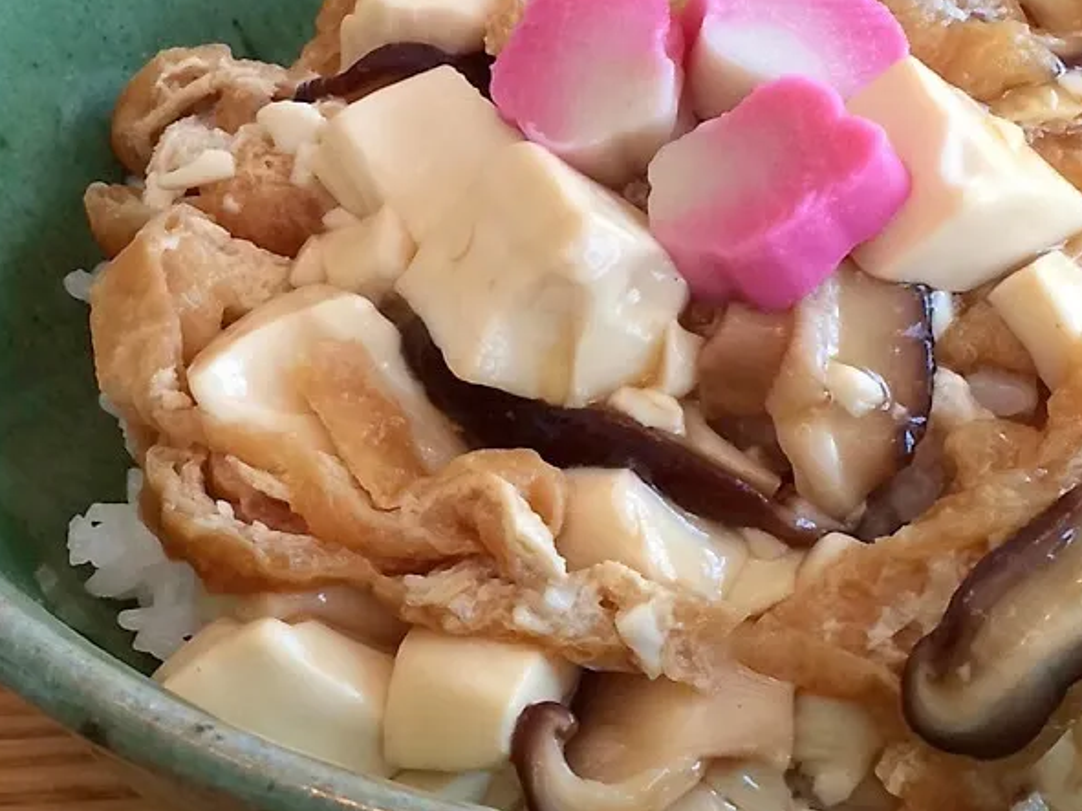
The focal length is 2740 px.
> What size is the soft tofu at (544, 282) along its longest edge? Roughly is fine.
5 cm
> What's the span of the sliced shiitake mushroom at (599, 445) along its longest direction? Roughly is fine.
6 cm
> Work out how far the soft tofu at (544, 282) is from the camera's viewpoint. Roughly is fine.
32 cm
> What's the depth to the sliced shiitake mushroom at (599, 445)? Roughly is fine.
32 cm
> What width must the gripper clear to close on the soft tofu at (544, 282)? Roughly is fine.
3 cm
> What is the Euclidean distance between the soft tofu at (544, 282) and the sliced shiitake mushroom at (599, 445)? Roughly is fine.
2 cm
